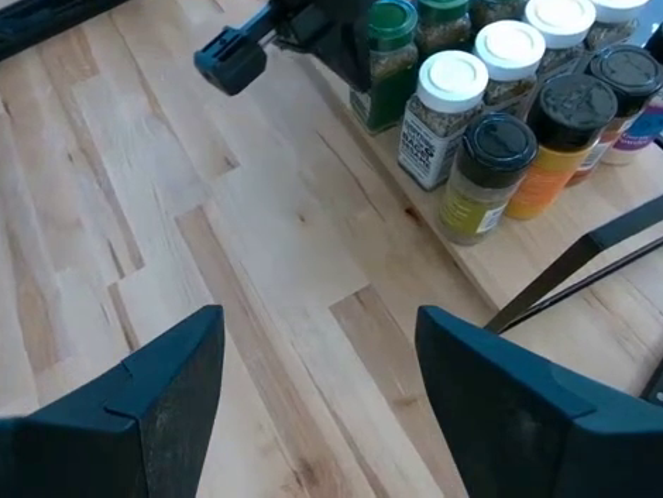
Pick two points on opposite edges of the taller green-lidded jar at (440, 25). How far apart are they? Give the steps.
Actual size: about 4.0 cm
Endpoints: (418, 25), (470, 25)
Size in pixels = 470 - 418 = 52 px
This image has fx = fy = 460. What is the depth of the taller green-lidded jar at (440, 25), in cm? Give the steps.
Distance = focal length * actual size / size in pixels = 460 * 4.0 / 52 = 35.4 cm
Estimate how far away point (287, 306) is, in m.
0.41
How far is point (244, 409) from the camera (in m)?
0.38
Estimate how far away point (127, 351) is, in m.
0.41
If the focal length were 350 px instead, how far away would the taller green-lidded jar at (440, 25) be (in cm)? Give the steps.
Distance = focal length * actual size / size in pixels = 350 * 4.0 / 52 = 26.9 cm
